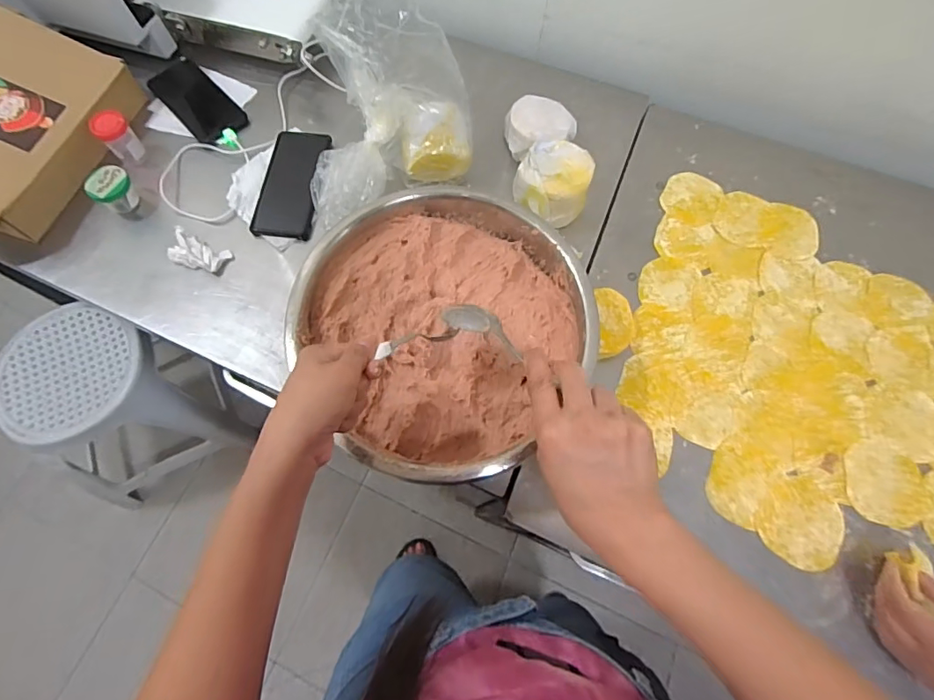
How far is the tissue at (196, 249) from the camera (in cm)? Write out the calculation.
Endpoints: (174, 230), (234, 259)
True size ≈ 8.3 cm
Apparent size = sqrt((234 - 174)^2 + (259 - 230)^2) = 67 px
Focal length ≈ 510 px
Distance = focal length * true size / apparent size = 510 * 8.3 / 67 = 63.2 cm
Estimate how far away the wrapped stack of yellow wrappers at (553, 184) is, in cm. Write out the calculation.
Endpoints: (578, 145), (532, 213)
True size ≈ 10.3 cm
Apparent size = sqrt((578 - 532)^2 + (213 - 145)^2) = 82 px
Distance = focal length * true size / apparent size = 510 * 10.3 / 82 = 64.1 cm
